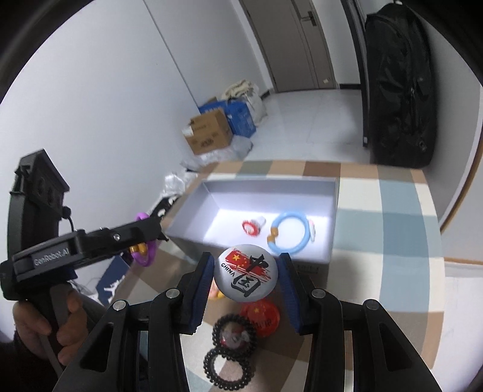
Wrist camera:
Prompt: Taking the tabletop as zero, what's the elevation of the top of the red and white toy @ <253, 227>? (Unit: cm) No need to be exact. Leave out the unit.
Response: 2

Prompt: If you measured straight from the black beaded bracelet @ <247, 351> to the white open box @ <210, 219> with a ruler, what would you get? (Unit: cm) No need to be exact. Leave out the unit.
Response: 19

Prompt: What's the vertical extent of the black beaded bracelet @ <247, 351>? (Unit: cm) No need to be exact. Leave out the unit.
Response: 2

